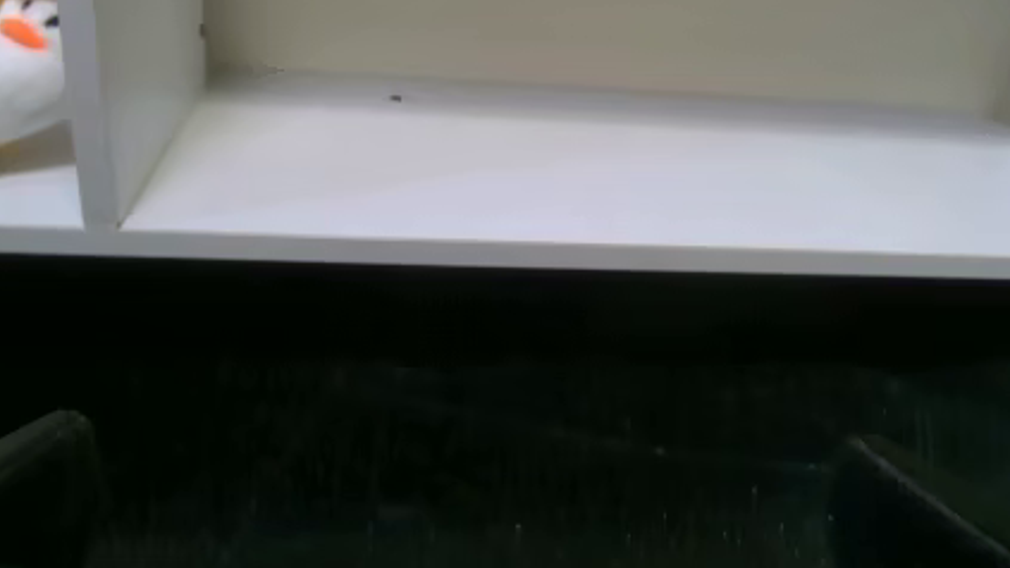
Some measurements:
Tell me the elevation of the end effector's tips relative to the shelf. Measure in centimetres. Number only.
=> 8.9
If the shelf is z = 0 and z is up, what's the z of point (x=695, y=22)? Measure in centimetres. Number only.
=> 4.8
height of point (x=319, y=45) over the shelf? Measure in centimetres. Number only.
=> 1.5
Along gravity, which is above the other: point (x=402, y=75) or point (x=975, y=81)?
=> point (x=975, y=81)
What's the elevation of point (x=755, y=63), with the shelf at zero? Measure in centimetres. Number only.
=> 2.4
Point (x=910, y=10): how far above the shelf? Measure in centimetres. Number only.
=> 6.7
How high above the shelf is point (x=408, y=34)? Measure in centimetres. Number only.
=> 2.6
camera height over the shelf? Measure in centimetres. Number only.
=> 16.1
